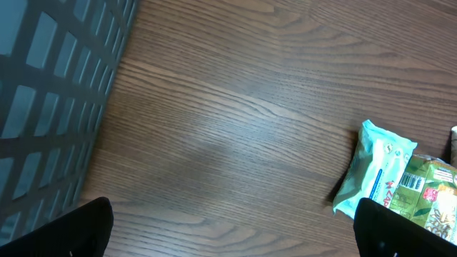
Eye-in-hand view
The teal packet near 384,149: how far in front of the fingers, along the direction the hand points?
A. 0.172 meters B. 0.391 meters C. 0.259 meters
A. 0.172 meters
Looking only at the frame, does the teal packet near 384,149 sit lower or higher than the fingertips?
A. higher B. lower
A. higher
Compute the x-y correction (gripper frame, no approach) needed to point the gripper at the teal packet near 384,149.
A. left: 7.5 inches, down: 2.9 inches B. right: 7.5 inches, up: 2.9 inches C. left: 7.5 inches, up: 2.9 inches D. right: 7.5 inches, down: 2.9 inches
D. right: 7.5 inches, down: 2.9 inches
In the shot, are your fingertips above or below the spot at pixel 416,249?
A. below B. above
B. above
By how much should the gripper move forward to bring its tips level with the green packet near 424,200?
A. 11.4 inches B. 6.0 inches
B. 6.0 inches
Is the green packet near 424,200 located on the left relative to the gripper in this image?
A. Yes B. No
B. No
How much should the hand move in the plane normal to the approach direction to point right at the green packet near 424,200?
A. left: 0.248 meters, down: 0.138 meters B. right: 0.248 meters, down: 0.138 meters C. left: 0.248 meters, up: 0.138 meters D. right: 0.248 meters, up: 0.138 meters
B. right: 0.248 meters, down: 0.138 meters
